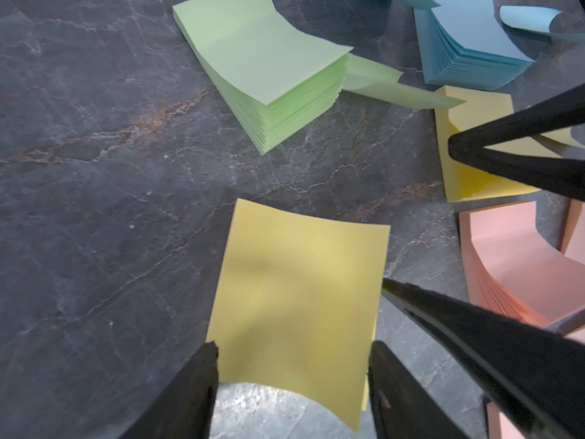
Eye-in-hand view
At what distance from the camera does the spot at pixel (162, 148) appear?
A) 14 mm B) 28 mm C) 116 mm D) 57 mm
C)
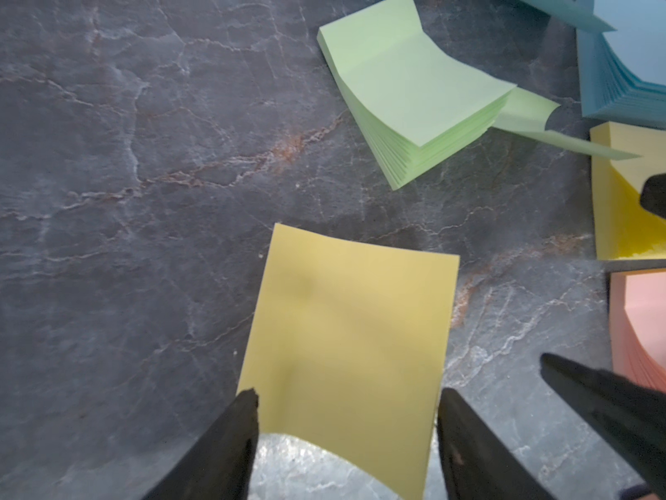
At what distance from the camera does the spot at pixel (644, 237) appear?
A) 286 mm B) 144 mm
B)
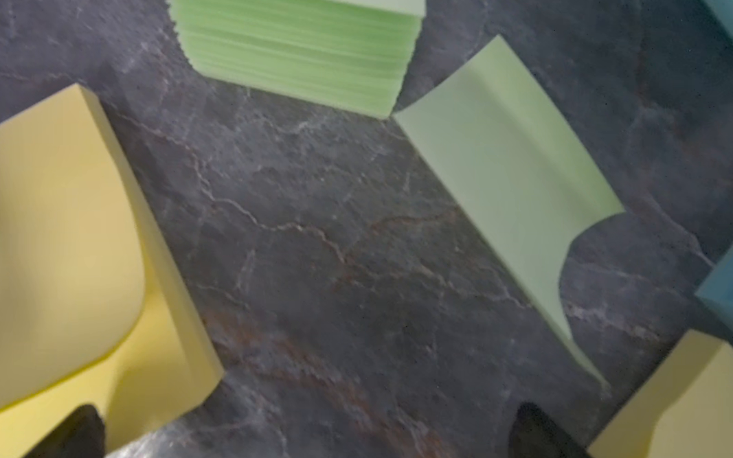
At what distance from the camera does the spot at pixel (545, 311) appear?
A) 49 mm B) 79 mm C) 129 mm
C)
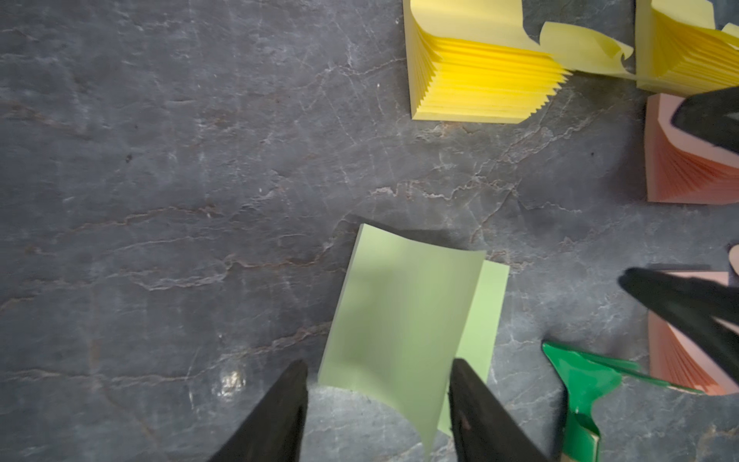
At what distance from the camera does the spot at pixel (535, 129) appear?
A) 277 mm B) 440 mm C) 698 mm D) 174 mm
D)
